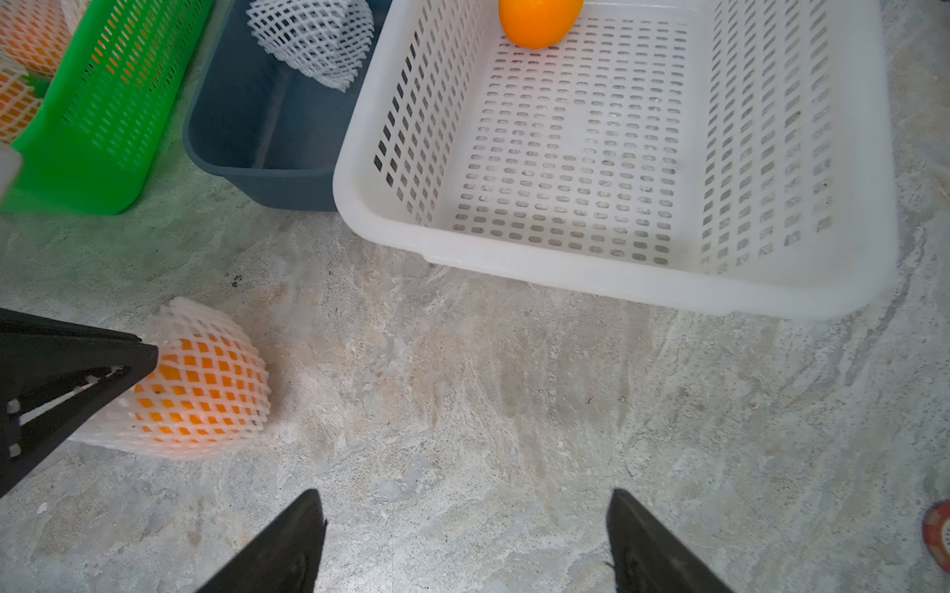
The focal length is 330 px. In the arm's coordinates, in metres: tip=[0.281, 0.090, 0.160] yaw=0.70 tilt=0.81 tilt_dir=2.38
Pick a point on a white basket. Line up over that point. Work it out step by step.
White basket: pixel (661, 161)
Where the gripper would land: (486, 465)
Gap right in the image ≈ 0.149 m
Gap up in the image ≈ 0.220 m
Image right, in the arm's axes = (cos(yaw), sin(yaw)) = (cos(0.70), sin(0.70)) = (0.765, 0.644)
Image up, in the arm's axes = (-sin(yaw), cos(yaw)) = (-0.644, 0.765)
Move = gap right × image right + gap up × image up = 0.149 × (0.765, 0.644) + 0.220 × (-0.644, 0.765) = (-0.028, 0.264) m
New position = tip + move = (0.281, 0.090) + (-0.028, 0.264) = (0.253, 0.354) m
Length of the move = √((-0.028)² + 0.264²) = 0.265 m
Already lined up (within 0.02 m)? 0.265 ≥ 0.02, so no
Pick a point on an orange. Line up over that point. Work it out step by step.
Orange: pixel (536, 21)
Where the gripper would land: (486, 465)
Gap right in the image ≈ 0.051 m
Gap up in the image ≈ 0.337 m
Image right, in the arm's axes = (cos(yaw), sin(yaw)) = (cos(0.70), sin(0.70)) = (0.765, 0.644)
Image up, in the arm's axes = (-sin(yaw), cos(yaw)) = (-0.644, 0.765)
Move = gap right × image right + gap up × image up = 0.051 × (0.765, 0.644) + 0.337 × (-0.644, 0.765) = (-0.178, 0.291) m
New position = tip + move = (0.281, 0.090) + (-0.178, 0.291) = (0.103, 0.381) m
Length of the move = √((-0.178)² + 0.291²) = 0.341 m
Already lined up (within 0.02 m)? 0.341 ≥ 0.02, so no
